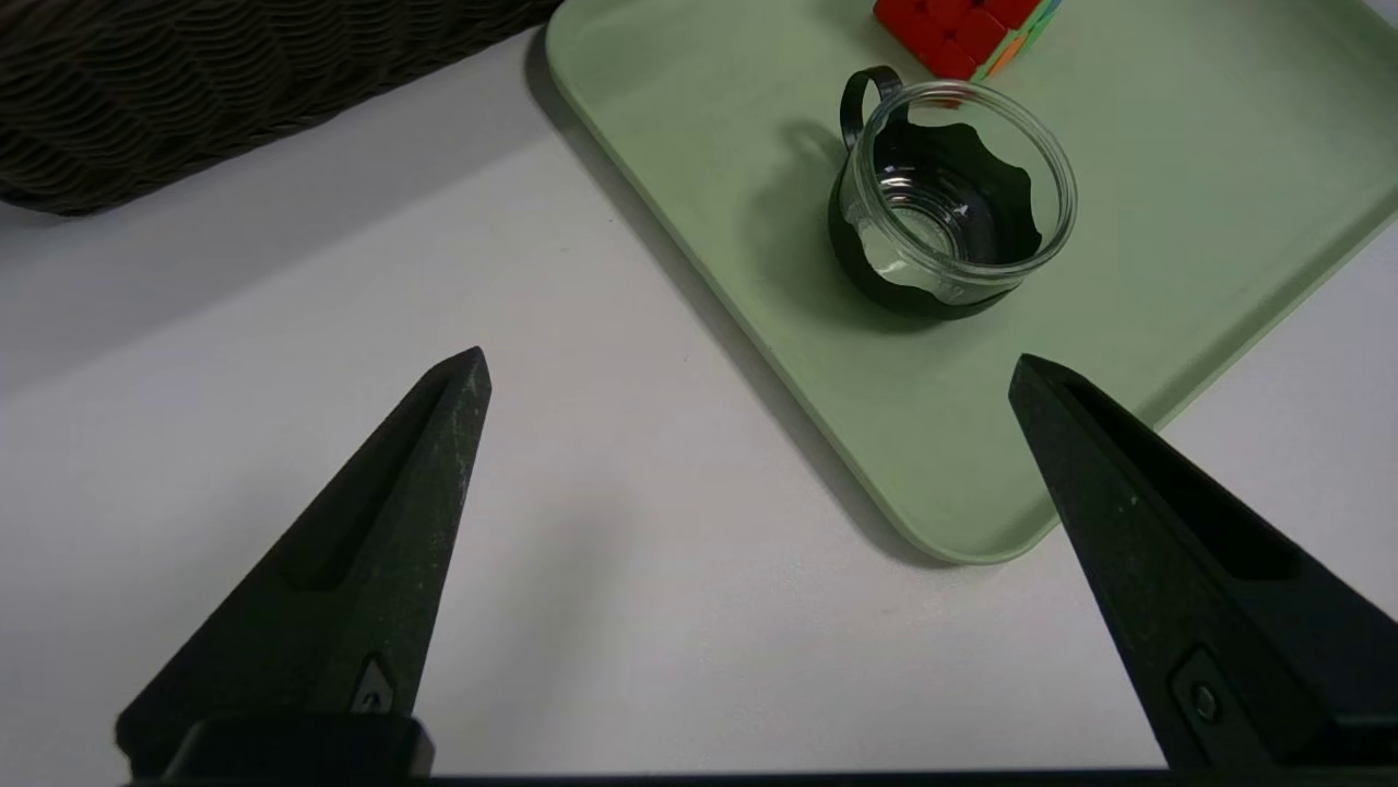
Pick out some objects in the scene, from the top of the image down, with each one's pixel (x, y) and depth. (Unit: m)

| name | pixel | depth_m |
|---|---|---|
| black wicker basket | [104, 104] | 0.189 |
| green tray | [1227, 157] | 0.318 |
| glass cup | [948, 195] | 0.265 |

